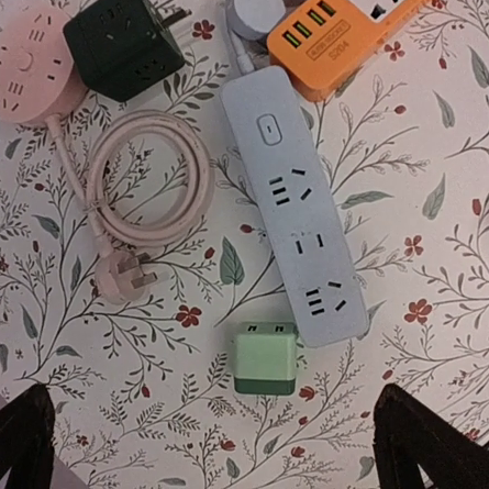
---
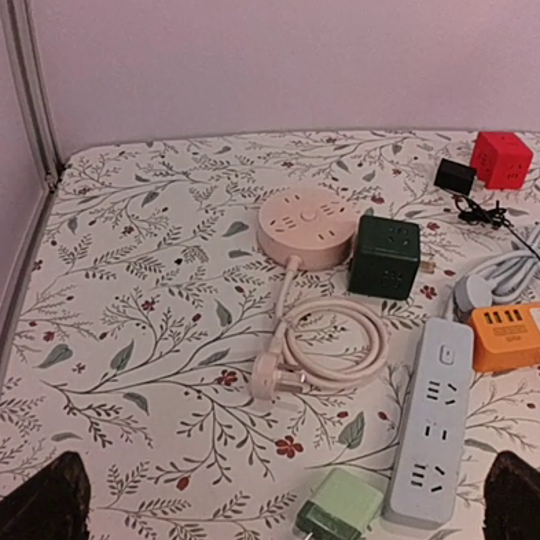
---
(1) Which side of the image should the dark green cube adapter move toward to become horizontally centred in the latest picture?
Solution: left
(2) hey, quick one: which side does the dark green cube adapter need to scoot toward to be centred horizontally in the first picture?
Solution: right
